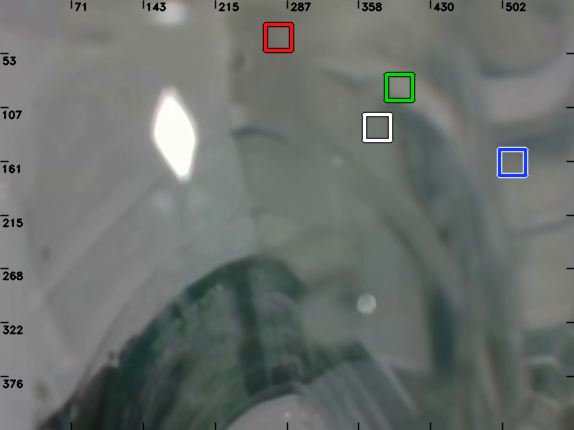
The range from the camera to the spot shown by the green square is 24.5 cm.
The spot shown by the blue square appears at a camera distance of 22.5 cm.
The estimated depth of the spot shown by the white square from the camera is 24.3 cm.
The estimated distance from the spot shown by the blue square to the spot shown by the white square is 5.2 cm.
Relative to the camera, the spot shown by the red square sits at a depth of 25.1 cm.
